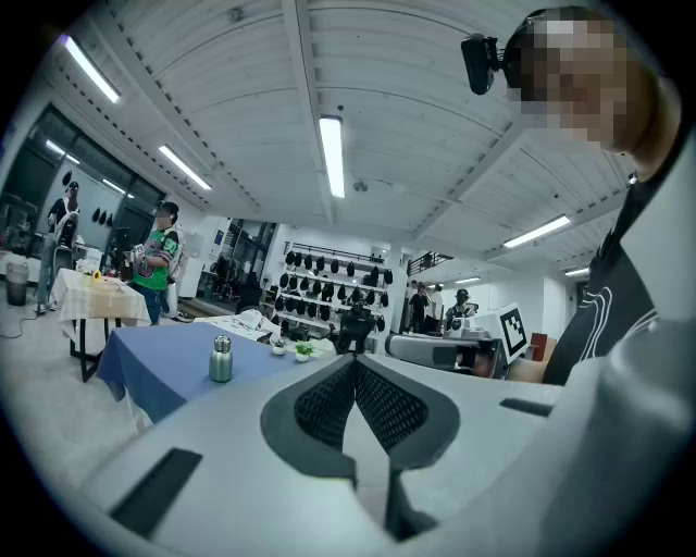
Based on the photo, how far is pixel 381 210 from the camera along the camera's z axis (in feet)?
9.827

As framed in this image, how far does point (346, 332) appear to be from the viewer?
2268 mm

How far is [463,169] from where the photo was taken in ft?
5.191

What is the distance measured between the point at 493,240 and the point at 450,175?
7.273 ft

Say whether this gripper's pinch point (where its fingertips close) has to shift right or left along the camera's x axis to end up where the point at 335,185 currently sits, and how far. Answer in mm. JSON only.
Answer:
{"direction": "left", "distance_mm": 203}

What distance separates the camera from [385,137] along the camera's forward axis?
1.477 meters

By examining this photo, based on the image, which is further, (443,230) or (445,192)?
(443,230)

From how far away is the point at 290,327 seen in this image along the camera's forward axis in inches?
116.87

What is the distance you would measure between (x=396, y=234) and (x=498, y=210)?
2.112m

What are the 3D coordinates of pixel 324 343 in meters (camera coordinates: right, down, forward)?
(-0.405, 1.054, 2.437)

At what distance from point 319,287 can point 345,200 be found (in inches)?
66.21

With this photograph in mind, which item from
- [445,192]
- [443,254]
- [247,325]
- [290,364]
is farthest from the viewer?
[443,254]

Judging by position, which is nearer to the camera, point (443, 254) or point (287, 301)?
point (287, 301)

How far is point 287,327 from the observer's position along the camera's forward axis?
2784 millimetres

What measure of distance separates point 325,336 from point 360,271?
139.8 cm

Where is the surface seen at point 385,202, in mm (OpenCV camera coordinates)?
(616, -1290, 2722)

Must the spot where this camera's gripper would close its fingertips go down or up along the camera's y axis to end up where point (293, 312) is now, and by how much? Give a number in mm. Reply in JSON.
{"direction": "down", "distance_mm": 618}

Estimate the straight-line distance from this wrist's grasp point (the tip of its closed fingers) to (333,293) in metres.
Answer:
2.799

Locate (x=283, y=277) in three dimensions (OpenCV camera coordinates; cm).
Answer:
(-121.0, 3.8, 282.6)

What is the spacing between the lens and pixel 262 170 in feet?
7.428

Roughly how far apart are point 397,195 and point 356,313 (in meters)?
1.969

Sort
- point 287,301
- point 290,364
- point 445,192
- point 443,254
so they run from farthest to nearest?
point 443,254, point 287,301, point 445,192, point 290,364

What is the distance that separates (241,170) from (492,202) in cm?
412.1

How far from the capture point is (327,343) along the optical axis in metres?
2.379

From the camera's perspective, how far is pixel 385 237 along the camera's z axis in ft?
12.040

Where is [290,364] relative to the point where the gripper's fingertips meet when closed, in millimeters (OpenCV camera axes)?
(-276, 348, 550)

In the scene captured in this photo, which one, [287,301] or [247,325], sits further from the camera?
[287,301]
